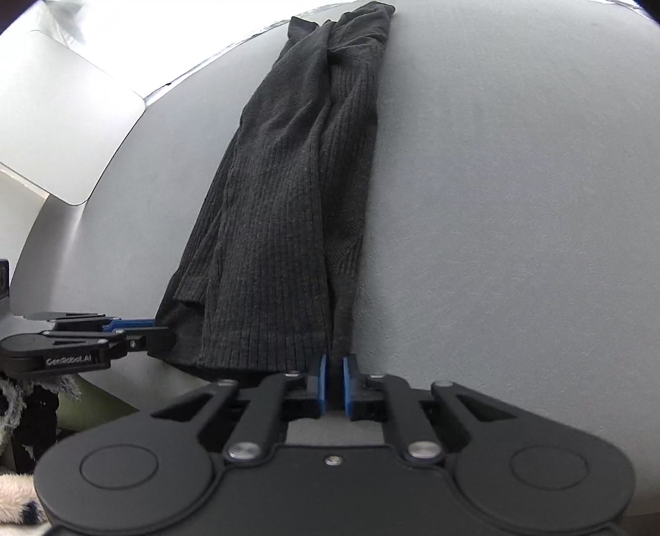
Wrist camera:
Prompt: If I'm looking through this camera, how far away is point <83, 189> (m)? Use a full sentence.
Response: Point <83, 189> has a depth from the camera of 0.547 metres.

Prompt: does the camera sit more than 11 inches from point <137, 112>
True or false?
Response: True.

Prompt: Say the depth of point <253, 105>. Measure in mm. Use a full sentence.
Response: The range from the camera to point <253, 105> is 255 millimetres.

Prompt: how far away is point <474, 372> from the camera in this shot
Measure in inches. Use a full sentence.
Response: From the lens, point <474, 372> is about 5.8 inches away.

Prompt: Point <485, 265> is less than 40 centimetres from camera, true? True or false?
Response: True.

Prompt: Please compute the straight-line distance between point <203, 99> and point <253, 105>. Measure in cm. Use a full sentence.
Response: The real-world distance between point <203, 99> and point <253, 105> is approximately 33.3 centimetres.

